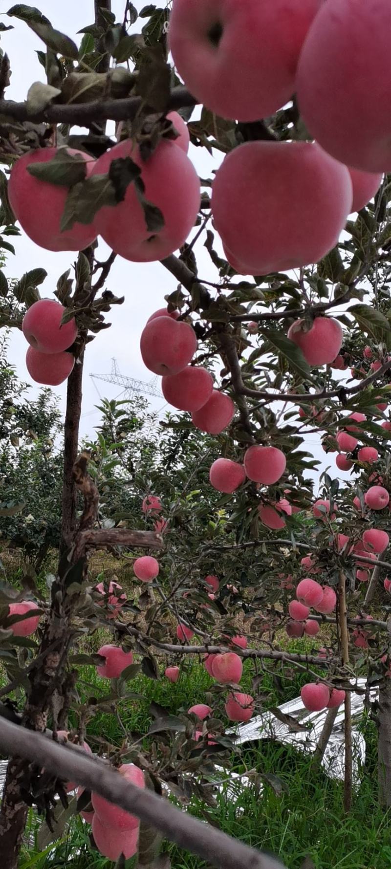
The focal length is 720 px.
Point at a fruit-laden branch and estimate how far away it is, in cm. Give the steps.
Location: (219, 647)
Edge pixels: (113, 626), (327, 663)
Size in pixels = √((327 − 113)² + (663 − 626)²) = 217 px
Physical size ≈ 58.4 cm
Depth = focal length × physical size / size in pixels = 720 × 58.4 / 217 = 193.8 cm
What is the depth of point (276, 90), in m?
0.553
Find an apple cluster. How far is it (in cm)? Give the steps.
Location: (117, 820)
Edge pixels: (109, 859), (126, 764)
Size in pixels = √((126 − 109)² + (859 − 764)²) = 97 px
Physical size ≈ 14.0 cm
Depth = focal length × physical size / size in pixels = 720 × 14.0 / 97 = 103.9 cm
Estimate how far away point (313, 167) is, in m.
0.627
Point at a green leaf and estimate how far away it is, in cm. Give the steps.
Location: (61, 169)
Edge pixels: (29, 171), (86, 167)
Size in pixels = √((86 − 29)² + (171 − 167)²) = 57 px
Physical size ≈ 5.1 cm
Depth = focal length × physical size / size in pixels = 720 × 5.1 / 57 = 64.4 cm
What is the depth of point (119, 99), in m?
0.633
